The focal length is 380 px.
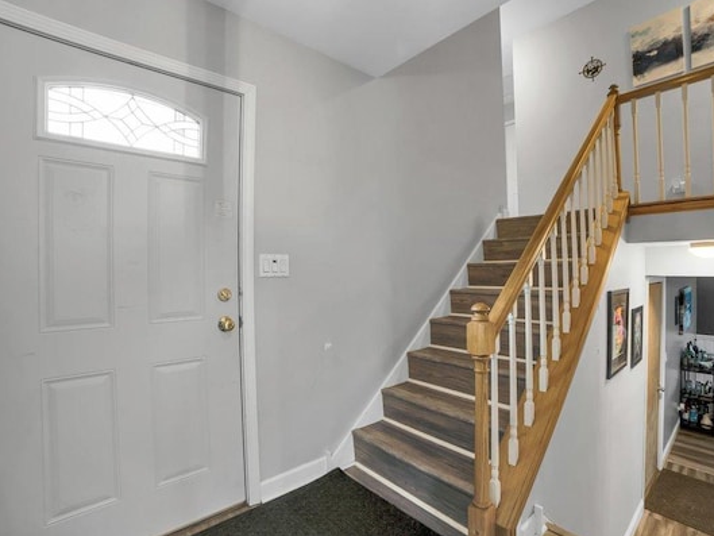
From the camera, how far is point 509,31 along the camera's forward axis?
14.3ft

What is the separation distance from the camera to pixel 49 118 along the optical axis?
1533 mm

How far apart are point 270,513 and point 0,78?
2.09 metres

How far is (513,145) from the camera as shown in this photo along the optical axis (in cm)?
567

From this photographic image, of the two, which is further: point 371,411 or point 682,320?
point 682,320

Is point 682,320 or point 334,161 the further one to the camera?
point 682,320

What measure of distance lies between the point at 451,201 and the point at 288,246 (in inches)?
61.9

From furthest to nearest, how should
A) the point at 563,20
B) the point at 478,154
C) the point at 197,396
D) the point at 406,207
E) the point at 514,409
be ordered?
the point at 563,20 > the point at 478,154 > the point at 406,207 > the point at 197,396 > the point at 514,409

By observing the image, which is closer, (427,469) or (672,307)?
(427,469)

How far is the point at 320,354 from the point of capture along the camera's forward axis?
7.31ft

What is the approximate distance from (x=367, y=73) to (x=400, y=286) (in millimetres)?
1415

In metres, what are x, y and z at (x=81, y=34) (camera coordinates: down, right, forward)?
(-0.92, -1.07, 1.57)

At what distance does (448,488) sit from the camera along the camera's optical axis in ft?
5.68

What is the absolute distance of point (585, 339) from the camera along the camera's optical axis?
2.01m

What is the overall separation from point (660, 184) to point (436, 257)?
161cm

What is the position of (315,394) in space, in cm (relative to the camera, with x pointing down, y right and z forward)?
(72, -23, 220)

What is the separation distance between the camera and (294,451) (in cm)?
211

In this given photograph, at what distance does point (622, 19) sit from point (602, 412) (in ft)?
12.1

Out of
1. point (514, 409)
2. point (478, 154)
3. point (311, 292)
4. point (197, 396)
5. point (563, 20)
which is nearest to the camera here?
point (514, 409)

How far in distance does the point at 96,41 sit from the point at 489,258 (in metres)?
2.87

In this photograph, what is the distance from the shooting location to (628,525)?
3.07m

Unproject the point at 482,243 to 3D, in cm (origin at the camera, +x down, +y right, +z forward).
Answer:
(-22, 113, 331)

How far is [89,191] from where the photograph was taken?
1604 mm
